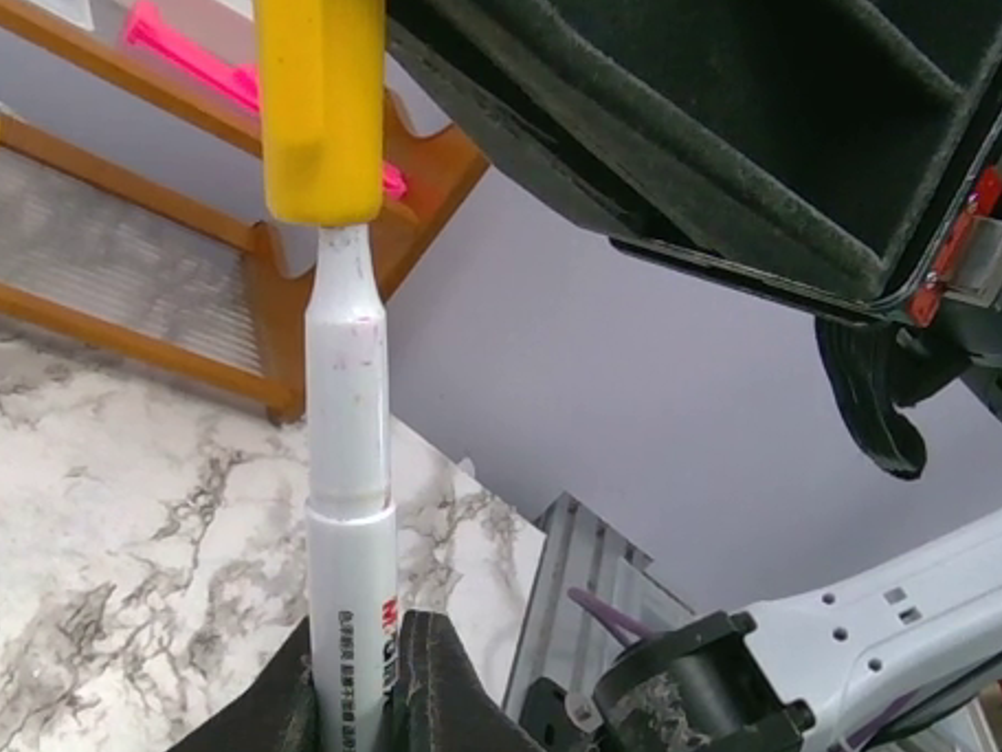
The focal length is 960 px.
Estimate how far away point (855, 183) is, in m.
0.110
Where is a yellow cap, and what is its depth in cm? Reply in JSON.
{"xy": [315, 113], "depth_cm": 8.0}
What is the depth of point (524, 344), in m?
0.699
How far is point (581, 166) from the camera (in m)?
0.112
